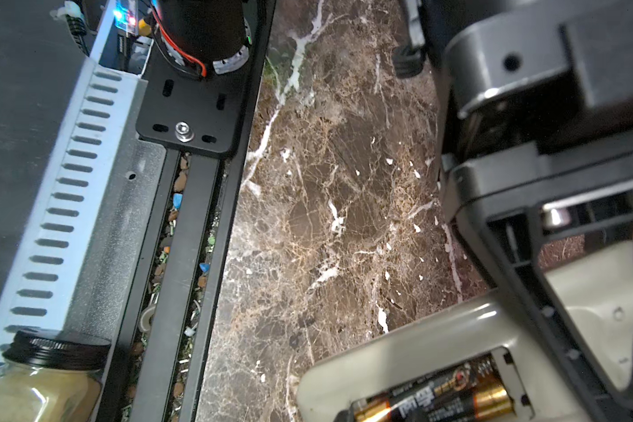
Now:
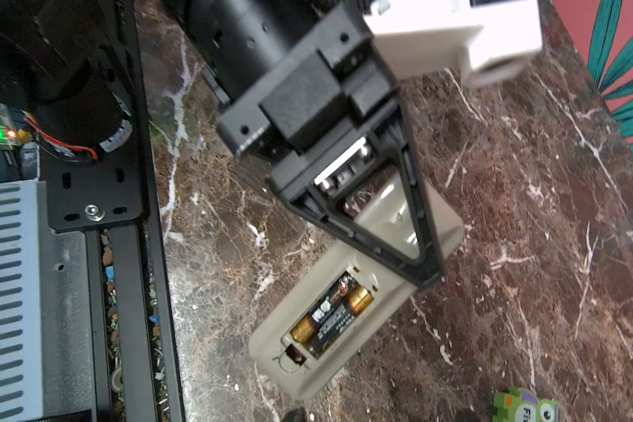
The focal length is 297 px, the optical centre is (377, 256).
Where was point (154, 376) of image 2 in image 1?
[184, 331]
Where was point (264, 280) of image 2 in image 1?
[327, 271]
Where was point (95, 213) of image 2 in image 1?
[184, 133]
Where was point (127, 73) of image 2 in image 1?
out of view
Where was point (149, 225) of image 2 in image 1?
[231, 165]
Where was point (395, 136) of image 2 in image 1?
moved
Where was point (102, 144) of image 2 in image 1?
[215, 63]
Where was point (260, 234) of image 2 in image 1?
[338, 219]
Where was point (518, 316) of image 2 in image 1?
hidden
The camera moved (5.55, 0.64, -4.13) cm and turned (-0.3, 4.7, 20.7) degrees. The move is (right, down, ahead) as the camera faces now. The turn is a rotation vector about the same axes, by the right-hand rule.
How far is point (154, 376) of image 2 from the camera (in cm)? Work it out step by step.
Match in image 1: (184, 331)
Lens distortion: small, but non-square pixels can throw off triangulation
Depth by eye ≈ 25.3 cm
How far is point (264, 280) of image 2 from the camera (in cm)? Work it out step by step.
Match in image 1: (327, 271)
Lens distortion: small
Corrected for the turn = (327, 271) rotated by (0.3, -4.7, -20.7) degrees = (311, 291)
Shift in x = 311 - 264 = 47 px
Pixels from centre = 311 - 377 = -66 px
Depth = (focal length × move right - pixels from centre × move ahead) / shift = (297 × 5.55 - (-66) × (-4.13)) / 47 = (1648.35 - 272.58) / 47 = 1375.77 / 47 = 29.3 cm
